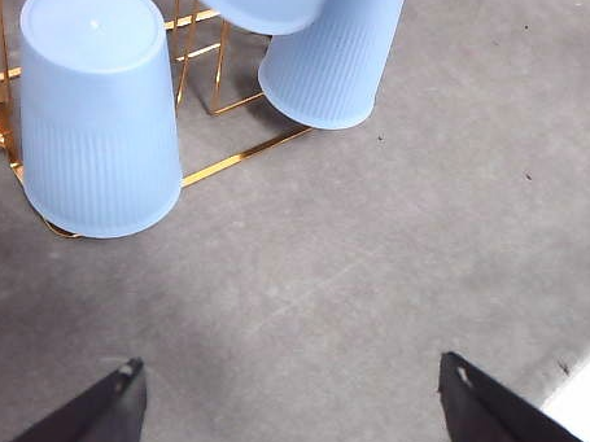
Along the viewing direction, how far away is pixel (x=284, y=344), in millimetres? 354
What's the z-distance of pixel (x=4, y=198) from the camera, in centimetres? 35
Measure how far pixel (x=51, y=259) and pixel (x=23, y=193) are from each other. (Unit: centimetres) 5
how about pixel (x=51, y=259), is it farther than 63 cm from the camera no
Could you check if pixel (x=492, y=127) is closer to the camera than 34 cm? no
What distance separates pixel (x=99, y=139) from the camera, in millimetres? 257
